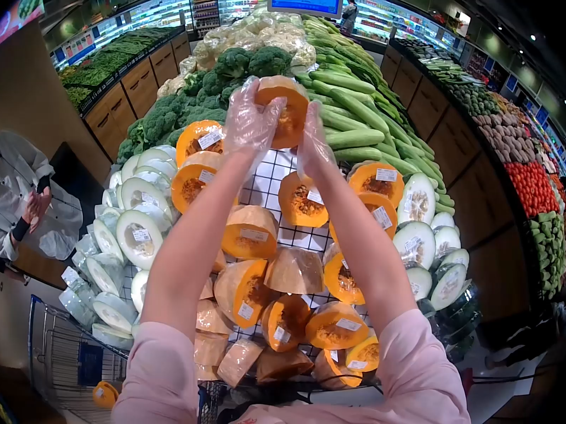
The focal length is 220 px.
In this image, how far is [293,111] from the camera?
41.1 cm

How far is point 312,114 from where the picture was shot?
1.245ft

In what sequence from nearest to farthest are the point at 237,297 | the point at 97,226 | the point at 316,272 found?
the point at 237,297 < the point at 316,272 < the point at 97,226

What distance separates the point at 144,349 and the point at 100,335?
51.4 cm

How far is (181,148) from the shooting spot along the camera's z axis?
50.7 centimetres

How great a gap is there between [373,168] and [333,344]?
1.571 feet

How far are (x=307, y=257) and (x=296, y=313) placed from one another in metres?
0.179

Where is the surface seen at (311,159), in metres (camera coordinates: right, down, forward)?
(0.051, -0.094, 0.379)

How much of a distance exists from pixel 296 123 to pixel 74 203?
1138mm

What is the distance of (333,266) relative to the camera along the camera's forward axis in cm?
50.3

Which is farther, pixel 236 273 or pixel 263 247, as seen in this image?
pixel 263 247

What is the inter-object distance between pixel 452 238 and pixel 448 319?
0.292m

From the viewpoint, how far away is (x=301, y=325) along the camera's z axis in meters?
0.538

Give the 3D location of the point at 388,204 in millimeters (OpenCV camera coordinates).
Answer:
(253, -20, 479)

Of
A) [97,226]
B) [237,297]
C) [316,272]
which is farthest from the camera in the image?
[97,226]

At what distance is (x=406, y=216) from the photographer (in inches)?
21.84

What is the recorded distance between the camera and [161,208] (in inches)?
19.43

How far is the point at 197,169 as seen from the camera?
1.432 ft

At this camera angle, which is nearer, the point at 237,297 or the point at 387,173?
the point at 237,297

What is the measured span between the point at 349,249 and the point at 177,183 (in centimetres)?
38.4

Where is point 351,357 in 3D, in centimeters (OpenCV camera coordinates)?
(20.1, 40.1, 48.6)

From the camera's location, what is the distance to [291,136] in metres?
0.454
